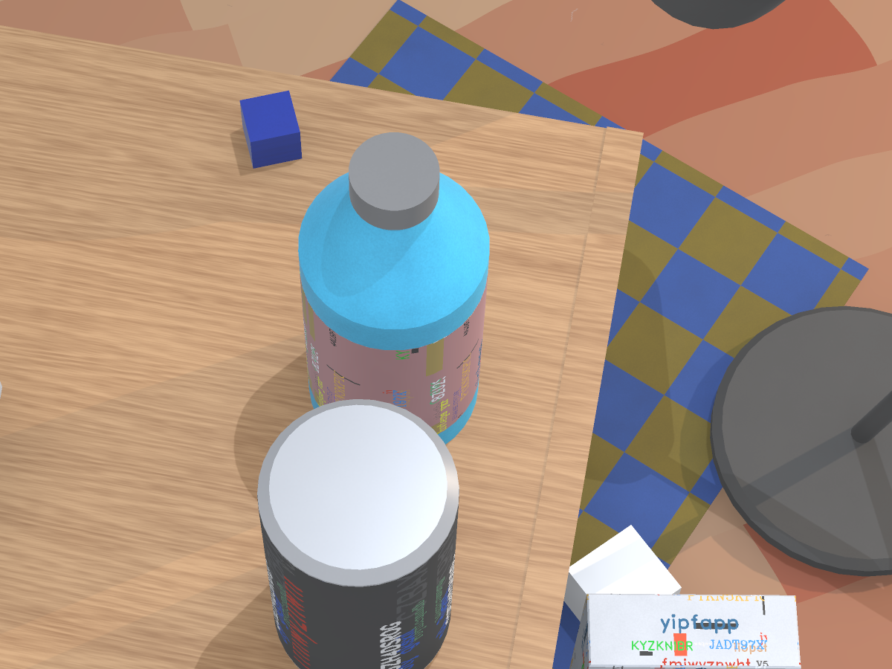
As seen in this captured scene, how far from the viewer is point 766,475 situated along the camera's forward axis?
119.2cm

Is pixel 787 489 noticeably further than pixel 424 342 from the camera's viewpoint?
Yes

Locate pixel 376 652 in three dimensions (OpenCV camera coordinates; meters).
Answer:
(-0.024, 0.111, 0.759)

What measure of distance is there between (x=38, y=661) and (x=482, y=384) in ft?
0.660

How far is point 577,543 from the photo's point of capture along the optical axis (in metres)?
1.191

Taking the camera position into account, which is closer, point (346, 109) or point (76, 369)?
point (76, 369)

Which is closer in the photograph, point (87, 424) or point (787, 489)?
point (87, 424)

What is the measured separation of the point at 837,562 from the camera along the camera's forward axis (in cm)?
117.3

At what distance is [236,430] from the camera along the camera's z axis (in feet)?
2.790

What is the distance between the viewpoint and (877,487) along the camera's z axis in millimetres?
1190

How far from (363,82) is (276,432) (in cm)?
50.9

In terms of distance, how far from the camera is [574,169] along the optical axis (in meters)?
0.907

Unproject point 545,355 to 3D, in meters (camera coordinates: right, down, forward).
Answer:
(0.040, 0.008, 0.868)

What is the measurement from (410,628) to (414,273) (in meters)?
0.123

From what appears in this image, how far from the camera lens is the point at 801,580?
1.185 metres

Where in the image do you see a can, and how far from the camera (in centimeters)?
[360,537], 70.1 centimeters

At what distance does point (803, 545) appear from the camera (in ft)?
3.854

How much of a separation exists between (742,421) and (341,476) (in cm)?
53.4
